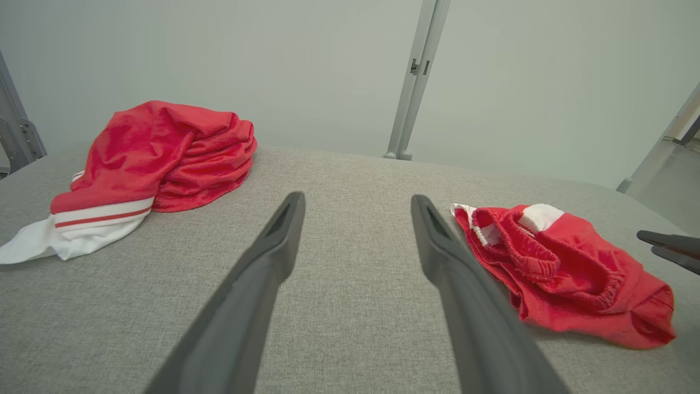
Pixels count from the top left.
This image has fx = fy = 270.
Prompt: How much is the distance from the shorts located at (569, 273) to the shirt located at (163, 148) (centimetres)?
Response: 39.3 centimetres.

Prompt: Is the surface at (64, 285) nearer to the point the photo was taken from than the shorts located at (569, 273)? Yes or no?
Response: Yes.

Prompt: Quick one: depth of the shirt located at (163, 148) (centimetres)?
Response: 26.7 centimetres.

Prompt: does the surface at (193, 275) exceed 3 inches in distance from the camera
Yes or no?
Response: Yes.

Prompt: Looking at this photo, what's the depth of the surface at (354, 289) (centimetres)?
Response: 21.9 centimetres.

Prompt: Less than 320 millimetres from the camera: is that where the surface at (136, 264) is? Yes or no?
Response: Yes.

